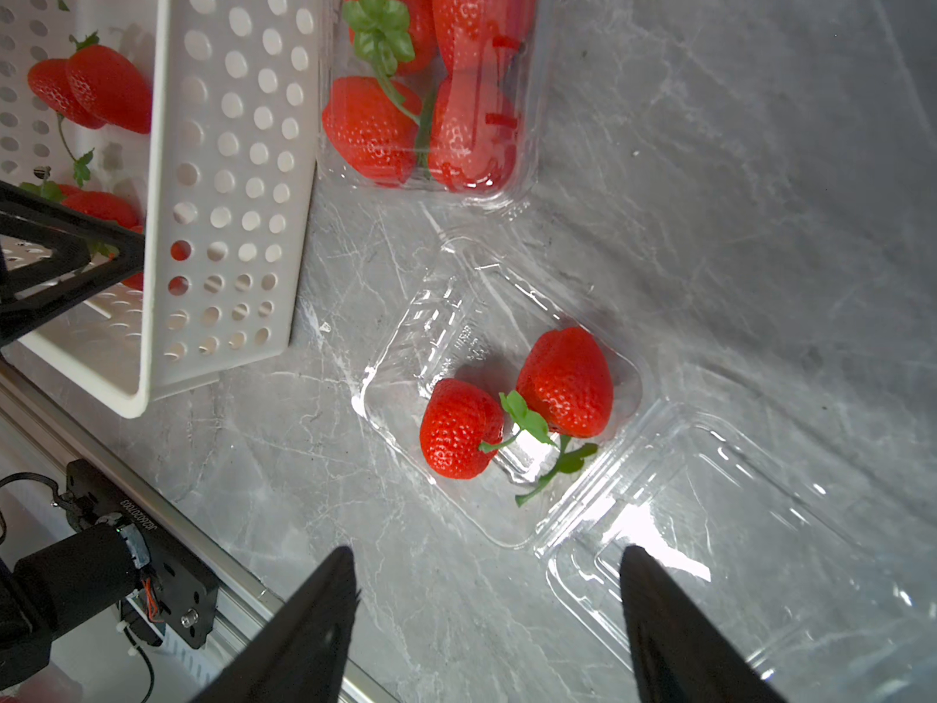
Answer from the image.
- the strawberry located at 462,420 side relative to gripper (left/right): left
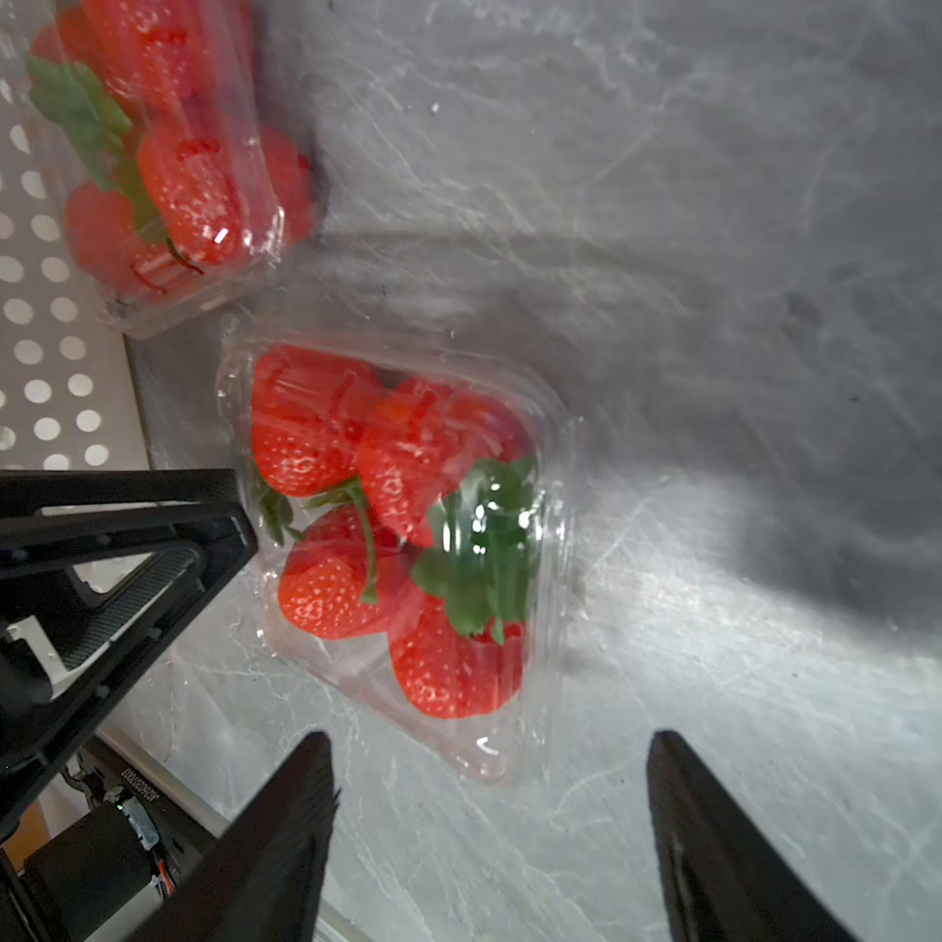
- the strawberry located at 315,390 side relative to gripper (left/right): left
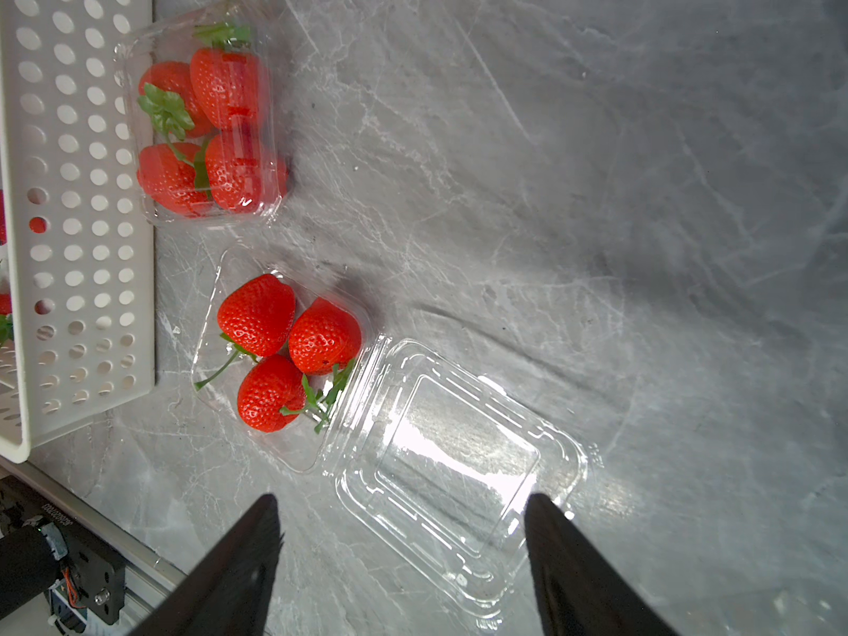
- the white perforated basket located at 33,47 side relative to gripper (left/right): left
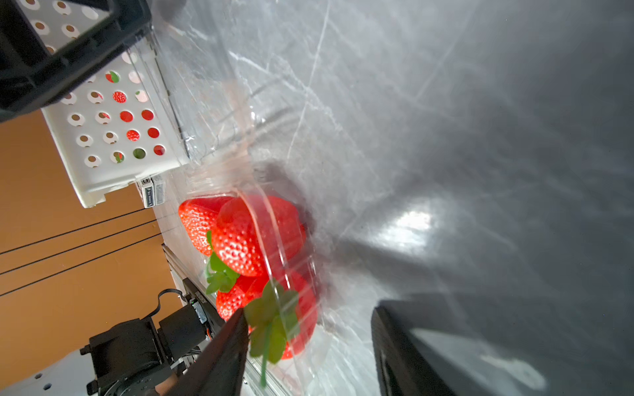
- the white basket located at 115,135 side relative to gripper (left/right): left
